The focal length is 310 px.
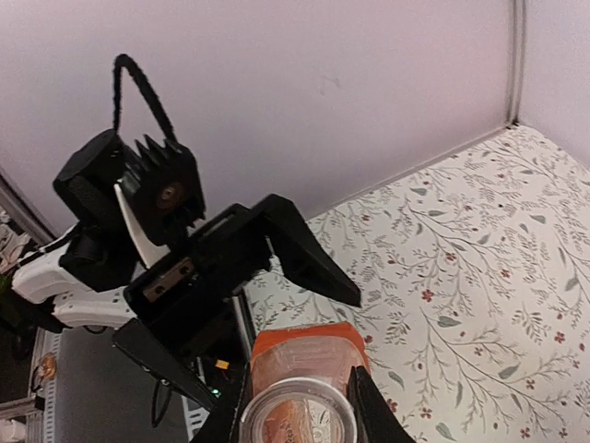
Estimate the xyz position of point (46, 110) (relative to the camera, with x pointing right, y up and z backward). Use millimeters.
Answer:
(-369, 162, -342)

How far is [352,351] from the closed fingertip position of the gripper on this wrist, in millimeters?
33

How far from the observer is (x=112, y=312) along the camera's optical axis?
347mm

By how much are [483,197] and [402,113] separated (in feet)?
0.706

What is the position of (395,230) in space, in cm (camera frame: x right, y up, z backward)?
(16.3, -1.7, -50.1)

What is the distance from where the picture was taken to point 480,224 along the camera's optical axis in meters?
0.454

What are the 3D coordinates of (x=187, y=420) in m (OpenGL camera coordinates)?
(-0.158, -0.291, -0.374)

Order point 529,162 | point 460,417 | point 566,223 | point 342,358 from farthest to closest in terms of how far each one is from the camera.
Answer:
point 529,162 > point 566,223 > point 460,417 > point 342,358

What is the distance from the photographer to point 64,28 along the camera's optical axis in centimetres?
28.4

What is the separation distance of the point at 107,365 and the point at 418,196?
2.152 ft

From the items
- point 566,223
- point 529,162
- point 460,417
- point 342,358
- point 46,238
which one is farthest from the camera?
point 529,162

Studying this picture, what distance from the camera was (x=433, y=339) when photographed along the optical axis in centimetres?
36.5

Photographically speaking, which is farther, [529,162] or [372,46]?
[529,162]

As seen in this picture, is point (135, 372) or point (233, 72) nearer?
point (233, 72)

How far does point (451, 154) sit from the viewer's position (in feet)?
1.937

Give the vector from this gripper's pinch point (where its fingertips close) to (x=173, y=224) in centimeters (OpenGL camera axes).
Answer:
(-6.4, 5.0, -5.9)

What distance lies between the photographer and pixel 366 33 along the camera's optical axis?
1.407 feet

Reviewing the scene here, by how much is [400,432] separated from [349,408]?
0.063 ft

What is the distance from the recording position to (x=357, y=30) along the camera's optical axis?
42.3cm

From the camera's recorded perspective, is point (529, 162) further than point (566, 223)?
Yes

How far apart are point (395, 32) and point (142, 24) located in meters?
0.389

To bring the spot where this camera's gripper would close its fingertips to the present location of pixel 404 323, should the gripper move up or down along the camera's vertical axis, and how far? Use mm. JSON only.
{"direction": "down", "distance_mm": 87}

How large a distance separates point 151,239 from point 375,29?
0.466 metres

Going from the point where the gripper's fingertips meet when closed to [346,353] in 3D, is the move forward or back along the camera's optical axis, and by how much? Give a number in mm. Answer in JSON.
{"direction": "forward", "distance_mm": 24}

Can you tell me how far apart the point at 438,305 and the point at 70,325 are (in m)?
0.534

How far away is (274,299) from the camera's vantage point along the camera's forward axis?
48.0 centimetres

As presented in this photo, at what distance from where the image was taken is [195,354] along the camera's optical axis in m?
0.195
